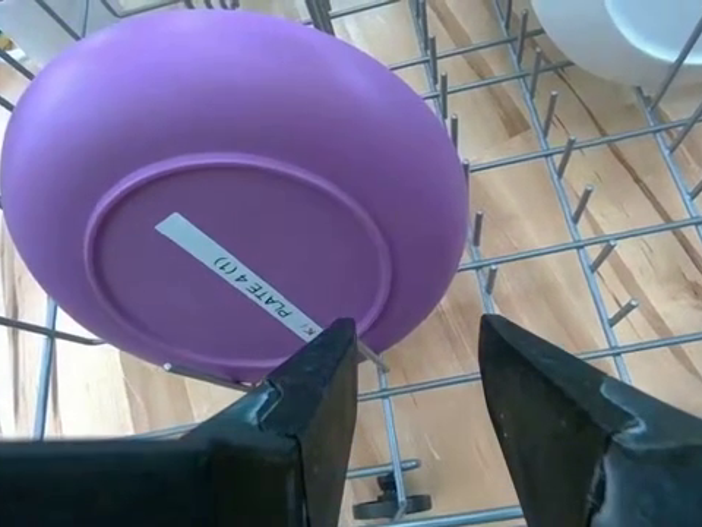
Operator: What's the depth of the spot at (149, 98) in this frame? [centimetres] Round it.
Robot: About 15 centimetres
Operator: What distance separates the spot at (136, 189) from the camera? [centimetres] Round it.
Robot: About 16 centimetres
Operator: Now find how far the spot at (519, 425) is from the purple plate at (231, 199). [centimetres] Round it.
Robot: About 12 centimetres
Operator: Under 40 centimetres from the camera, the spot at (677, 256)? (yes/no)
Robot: Yes
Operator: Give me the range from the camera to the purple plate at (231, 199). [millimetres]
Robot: About 165 millimetres
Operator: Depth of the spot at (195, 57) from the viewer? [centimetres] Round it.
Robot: About 14 centimetres
